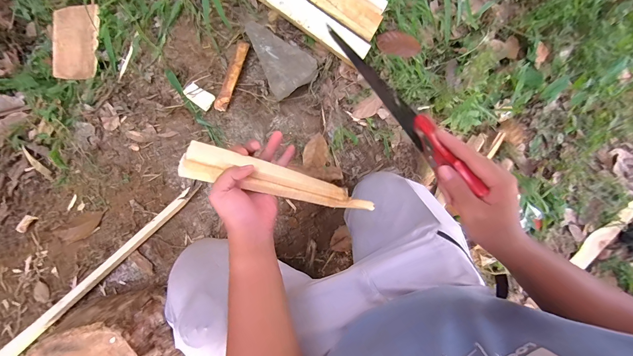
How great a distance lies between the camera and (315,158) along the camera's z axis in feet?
2.34

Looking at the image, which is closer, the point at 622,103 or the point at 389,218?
the point at 389,218

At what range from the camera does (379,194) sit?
653 mm

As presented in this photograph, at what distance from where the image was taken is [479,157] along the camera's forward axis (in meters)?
0.34

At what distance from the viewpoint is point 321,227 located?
0.80 meters

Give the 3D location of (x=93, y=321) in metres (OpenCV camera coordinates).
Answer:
(-0.391, 0.251, 0.501)

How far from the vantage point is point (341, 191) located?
452mm

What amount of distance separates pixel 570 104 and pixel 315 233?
40.08 inches

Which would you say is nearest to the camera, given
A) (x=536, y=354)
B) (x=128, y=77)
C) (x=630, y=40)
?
(x=536, y=354)

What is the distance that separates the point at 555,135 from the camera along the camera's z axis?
1044 mm

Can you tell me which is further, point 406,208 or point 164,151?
point 164,151

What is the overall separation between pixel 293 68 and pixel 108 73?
1.606ft

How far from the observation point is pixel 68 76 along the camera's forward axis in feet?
2.54

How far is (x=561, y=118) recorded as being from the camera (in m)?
1.02

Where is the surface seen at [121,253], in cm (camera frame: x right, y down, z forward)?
(-43.3, 16.9, 63.4)

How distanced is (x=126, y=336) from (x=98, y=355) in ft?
0.16

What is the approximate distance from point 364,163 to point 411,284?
1.200 feet

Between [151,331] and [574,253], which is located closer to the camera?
[151,331]

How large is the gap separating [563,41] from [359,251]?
3.094 feet

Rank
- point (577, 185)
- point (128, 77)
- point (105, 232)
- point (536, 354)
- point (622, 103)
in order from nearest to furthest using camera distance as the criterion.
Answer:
point (536, 354)
point (105, 232)
point (128, 77)
point (577, 185)
point (622, 103)

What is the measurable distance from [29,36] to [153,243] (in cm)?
100.1

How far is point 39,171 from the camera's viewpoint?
76.8cm

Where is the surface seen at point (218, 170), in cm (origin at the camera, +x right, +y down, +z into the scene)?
(-14.0, -1.1, 40.7)
